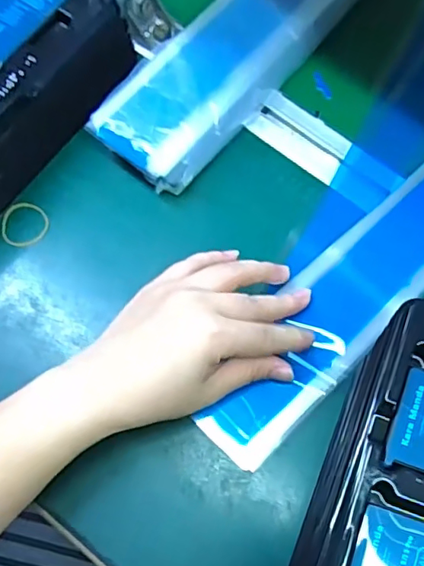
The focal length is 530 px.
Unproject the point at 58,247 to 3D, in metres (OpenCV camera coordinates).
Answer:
(-0.107, -0.021, 0.399)

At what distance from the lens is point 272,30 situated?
1.417ft

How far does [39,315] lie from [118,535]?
0.518 ft

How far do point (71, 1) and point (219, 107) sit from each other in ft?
0.400

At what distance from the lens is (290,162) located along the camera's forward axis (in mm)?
417

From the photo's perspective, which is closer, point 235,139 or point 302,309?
point 302,309

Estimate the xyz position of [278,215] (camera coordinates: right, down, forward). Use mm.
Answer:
(49, -44, 398)

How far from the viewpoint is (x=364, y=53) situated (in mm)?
456

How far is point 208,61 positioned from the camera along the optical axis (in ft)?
1.381

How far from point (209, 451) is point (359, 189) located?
218mm

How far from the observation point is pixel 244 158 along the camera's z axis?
1.373ft

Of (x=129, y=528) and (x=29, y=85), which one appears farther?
(x=29, y=85)

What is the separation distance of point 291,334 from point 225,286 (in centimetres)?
5.0

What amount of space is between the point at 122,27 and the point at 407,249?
0.258 m

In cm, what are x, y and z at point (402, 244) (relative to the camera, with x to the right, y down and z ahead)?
(13.4, -2.4, 37.6)

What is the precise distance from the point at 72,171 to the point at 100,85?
0.067 m

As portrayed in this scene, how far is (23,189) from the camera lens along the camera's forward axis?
16.48 inches

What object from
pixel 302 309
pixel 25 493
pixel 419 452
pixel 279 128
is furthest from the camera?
pixel 279 128

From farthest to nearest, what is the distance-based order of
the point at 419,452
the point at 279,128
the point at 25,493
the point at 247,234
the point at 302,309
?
1. the point at 279,128
2. the point at 247,234
3. the point at 302,309
4. the point at 25,493
5. the point at 419,452

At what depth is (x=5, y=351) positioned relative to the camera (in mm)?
369

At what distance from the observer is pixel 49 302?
381 mm

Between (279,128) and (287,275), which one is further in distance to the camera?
(279,128)

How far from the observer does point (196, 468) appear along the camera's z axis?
323mm
